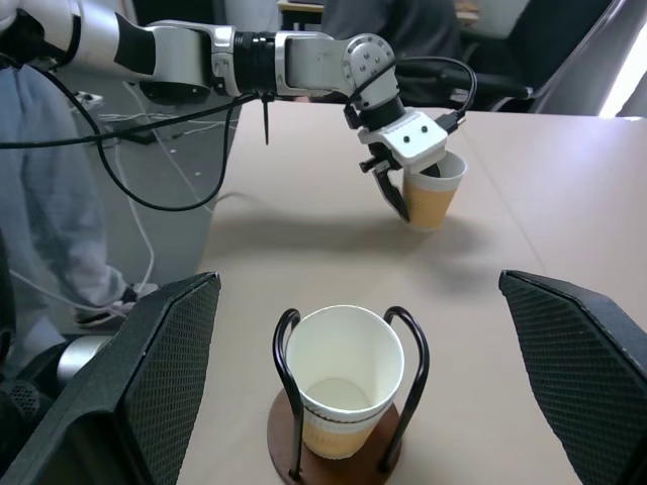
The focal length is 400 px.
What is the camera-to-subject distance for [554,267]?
0.462 m

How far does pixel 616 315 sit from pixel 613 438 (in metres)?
0.021

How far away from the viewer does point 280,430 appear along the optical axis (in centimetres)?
30.1

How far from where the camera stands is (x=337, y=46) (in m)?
0.387

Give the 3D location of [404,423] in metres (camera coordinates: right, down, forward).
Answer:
(0.051, 0.108, 0.236)

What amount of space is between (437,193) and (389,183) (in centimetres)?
5.4

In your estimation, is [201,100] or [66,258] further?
[66,258]

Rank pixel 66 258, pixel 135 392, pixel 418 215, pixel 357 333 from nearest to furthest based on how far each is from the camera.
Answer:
pixel 135 392, pixel 357 333, pixel 418 215, pixel 66 258

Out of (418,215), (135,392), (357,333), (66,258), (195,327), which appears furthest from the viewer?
(66,258)

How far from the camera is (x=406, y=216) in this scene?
0.488 meters

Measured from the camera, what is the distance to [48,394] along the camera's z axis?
0.400 m

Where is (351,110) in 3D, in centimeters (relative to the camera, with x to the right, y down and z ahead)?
(3.5, -14.0, 42.3)

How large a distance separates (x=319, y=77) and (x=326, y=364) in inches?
10.87

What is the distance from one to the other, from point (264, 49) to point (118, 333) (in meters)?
0.380

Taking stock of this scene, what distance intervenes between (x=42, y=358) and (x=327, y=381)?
0.341 metres

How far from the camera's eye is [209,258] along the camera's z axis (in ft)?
1.434

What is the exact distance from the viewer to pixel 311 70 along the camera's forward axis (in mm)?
397

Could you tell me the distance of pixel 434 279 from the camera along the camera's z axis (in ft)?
1.419

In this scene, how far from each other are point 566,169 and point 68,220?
1056mm

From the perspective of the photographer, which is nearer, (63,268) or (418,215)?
(418,215)

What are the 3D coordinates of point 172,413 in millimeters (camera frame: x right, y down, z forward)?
(-26, 31, 71)

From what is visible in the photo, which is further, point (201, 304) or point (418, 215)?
point (418, 215)

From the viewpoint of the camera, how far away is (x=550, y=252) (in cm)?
48.1
